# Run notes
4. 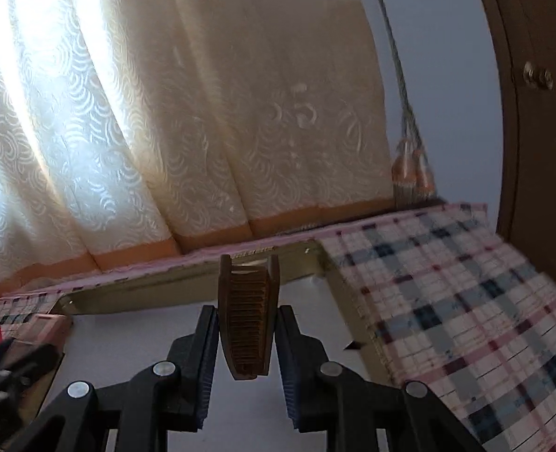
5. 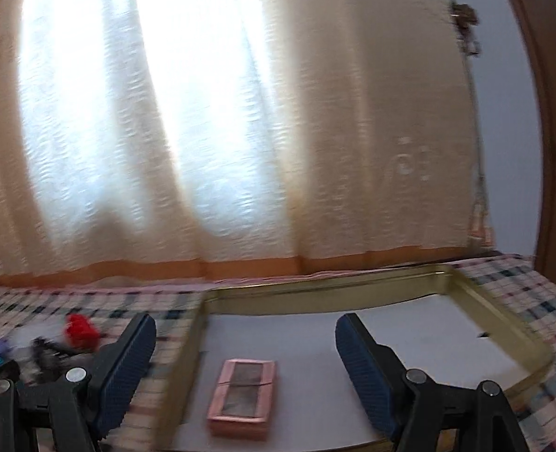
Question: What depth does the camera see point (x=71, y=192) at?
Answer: about 37.9 centimeters

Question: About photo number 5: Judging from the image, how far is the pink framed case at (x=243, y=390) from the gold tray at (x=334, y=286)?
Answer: about 15.9 centimeters

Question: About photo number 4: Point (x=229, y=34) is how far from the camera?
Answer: about 25.5 centimeters

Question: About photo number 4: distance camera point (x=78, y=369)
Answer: about 19.9 centimeters

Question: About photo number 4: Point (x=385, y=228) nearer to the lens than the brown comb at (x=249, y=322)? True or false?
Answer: false

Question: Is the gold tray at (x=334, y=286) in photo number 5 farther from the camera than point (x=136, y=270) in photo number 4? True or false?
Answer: false

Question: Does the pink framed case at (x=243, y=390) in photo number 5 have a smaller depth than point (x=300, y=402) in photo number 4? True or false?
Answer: false

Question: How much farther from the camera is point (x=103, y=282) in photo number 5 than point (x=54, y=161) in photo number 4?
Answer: 14.1 centimeters

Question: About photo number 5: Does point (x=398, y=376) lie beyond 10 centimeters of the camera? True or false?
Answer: false

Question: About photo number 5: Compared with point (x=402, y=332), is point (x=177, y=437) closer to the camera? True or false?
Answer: true

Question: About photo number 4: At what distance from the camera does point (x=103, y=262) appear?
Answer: about 37.7 centimeters

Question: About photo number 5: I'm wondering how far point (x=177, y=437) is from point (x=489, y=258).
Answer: about 51.7 centimeters

